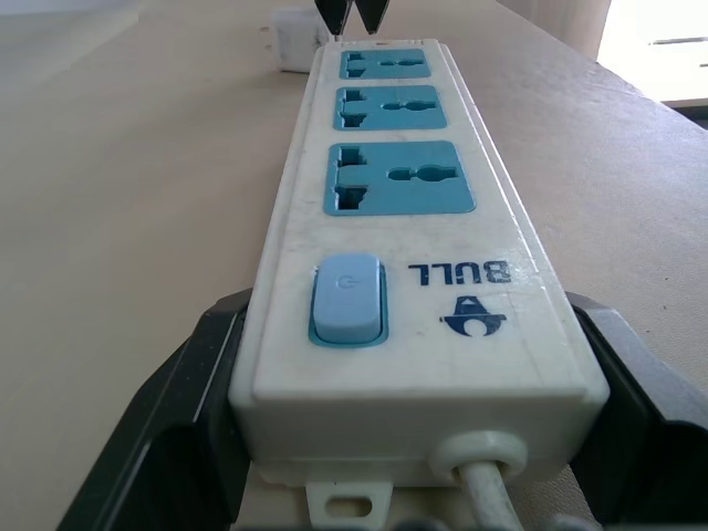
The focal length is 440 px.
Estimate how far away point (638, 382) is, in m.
0.061
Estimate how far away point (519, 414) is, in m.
0.064
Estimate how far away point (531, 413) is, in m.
0.064
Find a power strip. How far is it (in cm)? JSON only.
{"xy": [414, 349], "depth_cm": 6.8}
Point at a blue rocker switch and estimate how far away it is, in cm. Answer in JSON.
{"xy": [347, 284], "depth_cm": 7.3}
